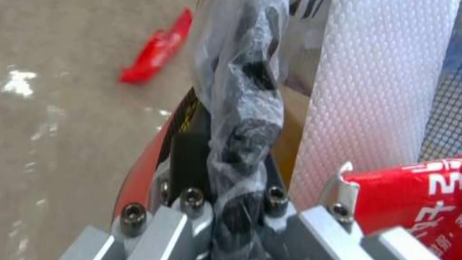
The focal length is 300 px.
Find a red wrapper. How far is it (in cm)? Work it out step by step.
Position in the image: (158, 48)
Edge pixels: (148, 39), (171, 58)
Size in the image = sqrt((171 - 148)^2 + (58 - 39)^2) = 30 px
Real size: about 5.9 cm
Distance = focal length * real size / size in the image = 300 * 5.9 / 30 = 59.0 cm
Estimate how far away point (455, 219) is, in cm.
11.2
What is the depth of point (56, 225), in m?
0.444
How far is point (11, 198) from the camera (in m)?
0.434
